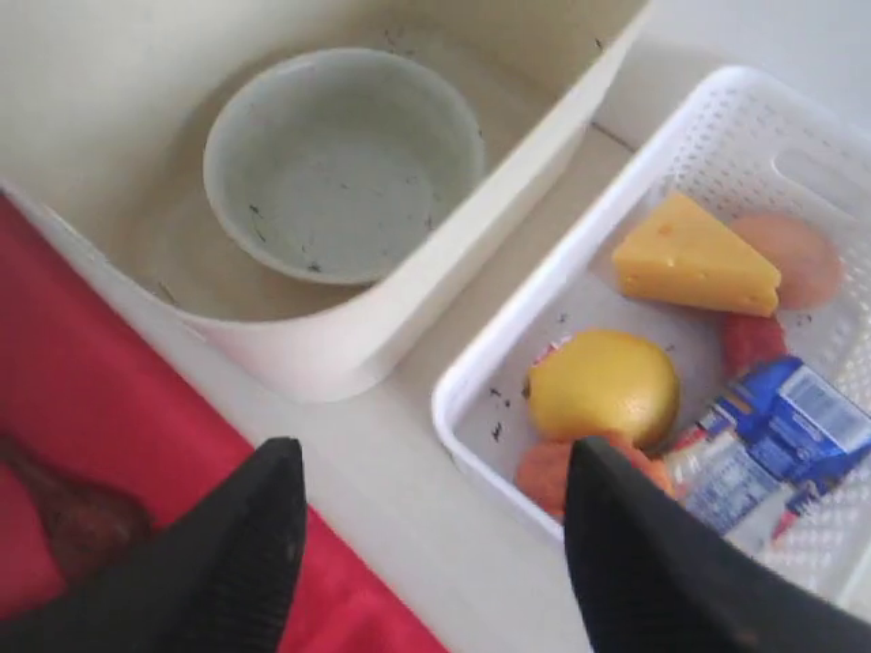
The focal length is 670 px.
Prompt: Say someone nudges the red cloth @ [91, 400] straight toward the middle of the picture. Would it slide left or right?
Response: Right

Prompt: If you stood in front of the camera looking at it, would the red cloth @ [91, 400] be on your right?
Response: Yes

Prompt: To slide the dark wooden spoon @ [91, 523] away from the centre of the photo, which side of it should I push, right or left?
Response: Right

